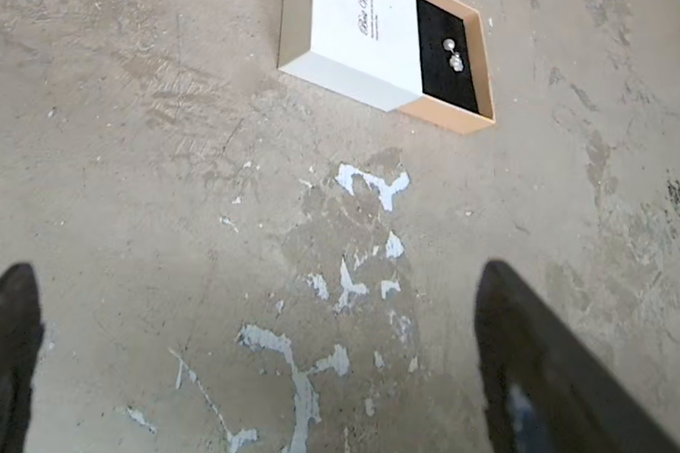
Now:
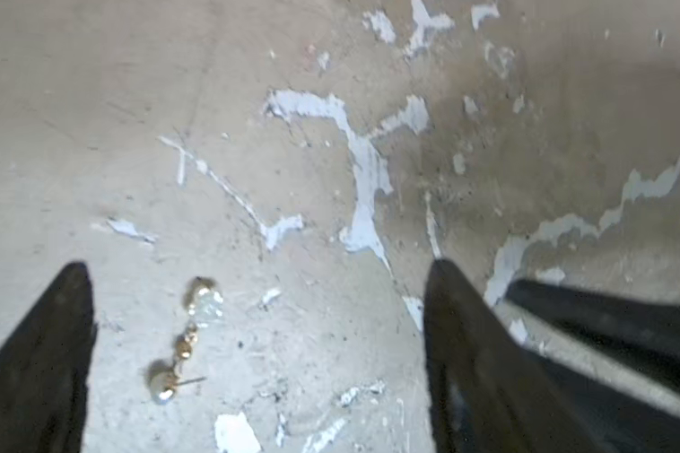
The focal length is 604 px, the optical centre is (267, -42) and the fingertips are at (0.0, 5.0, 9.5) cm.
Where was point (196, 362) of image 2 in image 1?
out of view
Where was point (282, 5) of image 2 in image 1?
[255, 260]
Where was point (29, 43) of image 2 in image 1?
[96, 263]
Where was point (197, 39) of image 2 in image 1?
[199, 276]
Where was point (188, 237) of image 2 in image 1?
[178, 432]
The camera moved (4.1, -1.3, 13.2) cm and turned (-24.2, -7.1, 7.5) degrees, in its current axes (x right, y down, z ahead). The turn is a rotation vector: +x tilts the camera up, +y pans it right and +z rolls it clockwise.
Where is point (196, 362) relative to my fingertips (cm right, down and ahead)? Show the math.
In image 1: out of view, so can't triangulate
Estimated depth ~ 19.0 cm
Right of the camera ~ -2.2 cm
Down from the camera ~ 11.9 cm
From the fingertips = (right, down, depth) - fingertips = (-2.2, 11.9, 19.0) - (0.0, 5.0, 9.5) = (-2.2, 6.9, 9.5) cm
Between the fingers? no
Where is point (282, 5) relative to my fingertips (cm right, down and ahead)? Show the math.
In image 1: (255, 260)
Lens distortion: small
Corrected for the turn = (255, 260) rotated by (24.2, 7.1, -7.5) degrees = (348, -21)
Parallax in x = 348 - 282 = 66 px
Pixels from centre = 348 - 267 = 81 px
Depth = (focal length * move right - pixels from centre * move ahead) / parallax = (604 * 4.1 - 81 * 13.2) / 66 = (2476.4 - 1069.2) / 66 = 1407.2 / 66 = 21.3 cm
Right of the camera = (x - centre x) * depth / focal length = (282 - 267) * 21.3 / 604 = 0.5 cm
Down from the camera = (y - centre y) * depth / focal length = (5 - (-42)) * 21.3 / 604 = 1.7 cm
From the fingertips = (right, down, depth) - fingertips = (0.5, 1.7, 21.3) - (0.0, 5.0, 9.5) = (0.5, -3.3, 11.8) cm
Between the fingers? no
